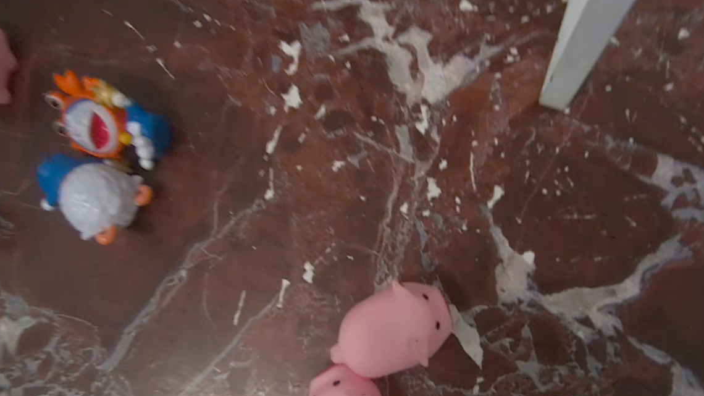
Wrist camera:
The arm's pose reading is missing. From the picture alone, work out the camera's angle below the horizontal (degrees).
71
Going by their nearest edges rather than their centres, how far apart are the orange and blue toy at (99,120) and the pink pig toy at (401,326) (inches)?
4.5
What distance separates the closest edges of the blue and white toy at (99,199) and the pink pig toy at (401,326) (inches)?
4.3
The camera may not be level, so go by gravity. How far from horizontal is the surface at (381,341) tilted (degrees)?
11
